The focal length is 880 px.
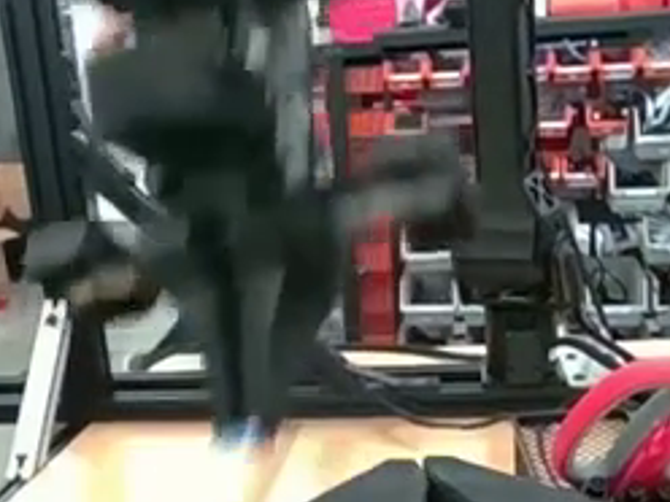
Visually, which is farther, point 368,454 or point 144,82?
point 368,454

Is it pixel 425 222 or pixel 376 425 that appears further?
pixel 376 425

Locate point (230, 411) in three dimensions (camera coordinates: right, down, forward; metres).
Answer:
(-0.037, 0.058, 0.309)

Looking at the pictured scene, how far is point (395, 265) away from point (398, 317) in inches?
5.73

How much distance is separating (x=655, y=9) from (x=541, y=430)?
1.717 metres

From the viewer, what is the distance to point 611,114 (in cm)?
215.1

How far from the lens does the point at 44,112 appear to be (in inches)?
26.86

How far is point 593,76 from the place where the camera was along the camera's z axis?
2.145m

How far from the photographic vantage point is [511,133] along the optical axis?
63.4 cm

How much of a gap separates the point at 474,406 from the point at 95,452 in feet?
0.962

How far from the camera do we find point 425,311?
94.18 inches

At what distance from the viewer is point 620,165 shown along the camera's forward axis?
215.2 centimetres

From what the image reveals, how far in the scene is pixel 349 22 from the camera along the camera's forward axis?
2.442m

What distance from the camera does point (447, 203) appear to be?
31.2cm

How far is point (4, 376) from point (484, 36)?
508 millimetres

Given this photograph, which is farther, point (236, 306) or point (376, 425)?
point (376, 425)

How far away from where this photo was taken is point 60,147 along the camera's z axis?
68.4cm

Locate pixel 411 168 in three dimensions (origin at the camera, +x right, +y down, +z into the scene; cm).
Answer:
(2.7, -2.8, 30.9)

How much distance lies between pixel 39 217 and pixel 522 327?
1.279 feet

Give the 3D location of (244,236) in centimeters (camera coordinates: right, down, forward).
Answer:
(-3.3, -0.5, 32.0)

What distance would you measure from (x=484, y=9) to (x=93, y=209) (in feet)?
1.084
